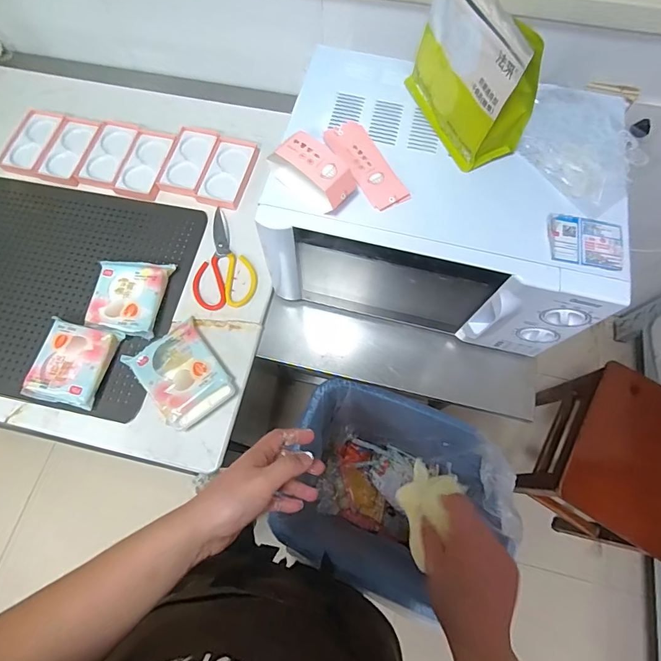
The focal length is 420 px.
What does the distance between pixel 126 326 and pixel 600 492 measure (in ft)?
3.782

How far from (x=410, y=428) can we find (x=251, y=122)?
84.2 centimetres

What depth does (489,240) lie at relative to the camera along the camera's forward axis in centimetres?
50.1

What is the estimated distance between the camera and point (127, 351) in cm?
69.8

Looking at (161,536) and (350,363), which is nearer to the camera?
(161,536)

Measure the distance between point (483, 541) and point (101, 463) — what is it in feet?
4.751

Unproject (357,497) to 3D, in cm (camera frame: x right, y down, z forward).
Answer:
(8.4, 52.3, 138.3)

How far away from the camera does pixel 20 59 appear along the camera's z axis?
3.219ft

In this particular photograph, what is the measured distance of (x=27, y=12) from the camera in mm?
861

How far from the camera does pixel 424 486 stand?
504mm

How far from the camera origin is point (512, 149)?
52.5 cm

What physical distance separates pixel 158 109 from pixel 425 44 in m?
0.622

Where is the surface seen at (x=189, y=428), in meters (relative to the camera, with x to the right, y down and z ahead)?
(-0.216, 0.147, 0.648)

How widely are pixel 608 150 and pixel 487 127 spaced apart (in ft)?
0.652

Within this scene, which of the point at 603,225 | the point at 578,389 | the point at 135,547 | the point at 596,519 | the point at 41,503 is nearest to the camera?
the point at 135,547

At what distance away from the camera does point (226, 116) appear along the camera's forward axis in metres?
0.836

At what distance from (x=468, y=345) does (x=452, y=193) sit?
30.8cm

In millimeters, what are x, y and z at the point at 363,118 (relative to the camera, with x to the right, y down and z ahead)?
(45, -293, 548)

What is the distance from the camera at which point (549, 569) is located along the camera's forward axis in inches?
54.84

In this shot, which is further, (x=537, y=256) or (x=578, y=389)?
(x=578, y=389)

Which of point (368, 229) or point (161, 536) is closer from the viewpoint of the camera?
point (161, 536)

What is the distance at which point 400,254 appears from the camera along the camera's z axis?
1.688 feet

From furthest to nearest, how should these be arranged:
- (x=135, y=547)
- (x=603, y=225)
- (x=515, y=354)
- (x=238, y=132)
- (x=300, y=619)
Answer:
(x=238, y=132)
(x=515, y=354)
(x=603, y=225)
(x=300, y=619)
(x=135, y=547)
